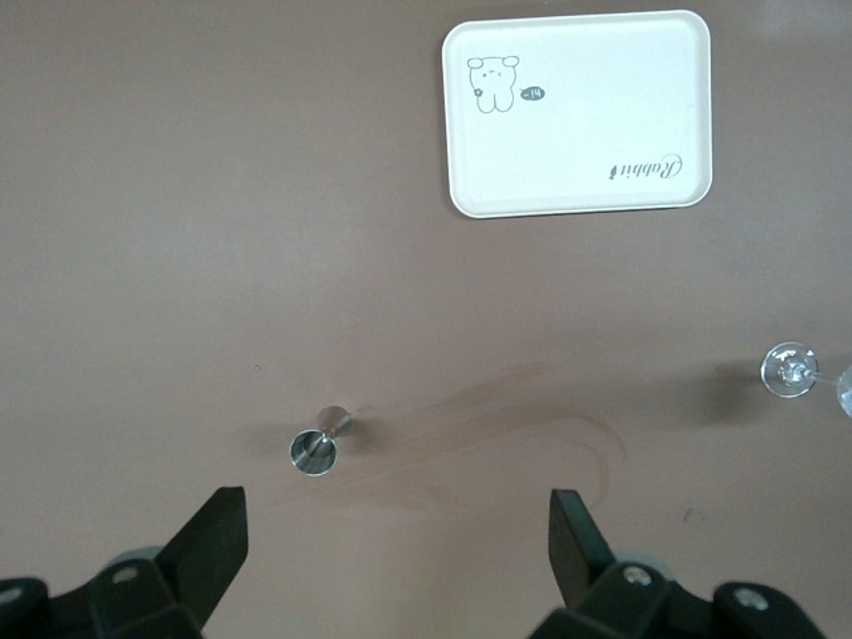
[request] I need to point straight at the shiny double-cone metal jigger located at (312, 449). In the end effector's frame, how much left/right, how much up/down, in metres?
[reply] It's 0.122 metres left and 0.112 metres down.
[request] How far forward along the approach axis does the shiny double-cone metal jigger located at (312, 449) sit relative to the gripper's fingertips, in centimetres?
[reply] That'd be 40.3 centimetres.
